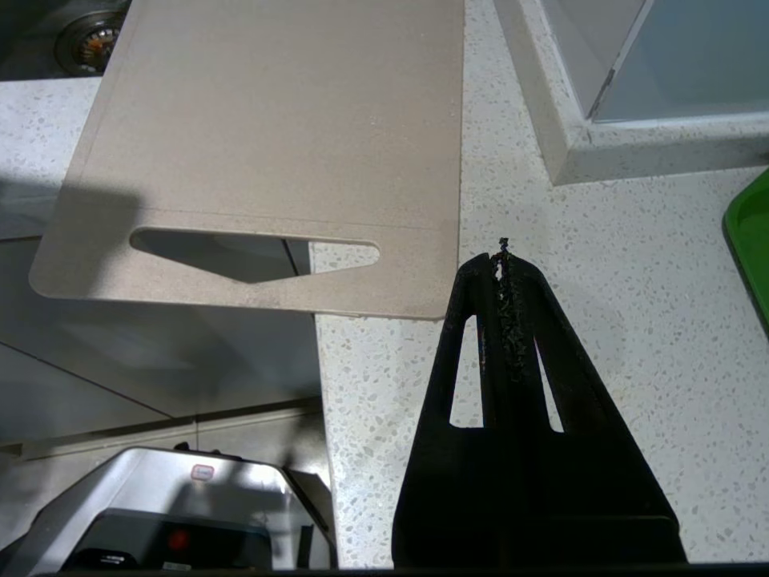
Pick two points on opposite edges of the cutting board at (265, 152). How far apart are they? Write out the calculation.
Real size ≈ 25.0 cm
Opposite edges: (77, 146), (459, 159)
Apparent size = sqrt((459 - 77)^2 + (159 - 146)^2) = 382 px
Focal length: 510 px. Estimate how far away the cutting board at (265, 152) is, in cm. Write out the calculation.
Distance = focal length * real size / apparent size = 510 * 25.0 / 382 = 33.4 cm
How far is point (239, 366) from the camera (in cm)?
73.9
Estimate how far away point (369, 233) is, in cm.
32.3
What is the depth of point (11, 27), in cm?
61.8
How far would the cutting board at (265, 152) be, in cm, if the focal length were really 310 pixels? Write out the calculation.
Distance = focal length * real size / apparent size = 310 * 25.0 / 382 = 20.3 cm
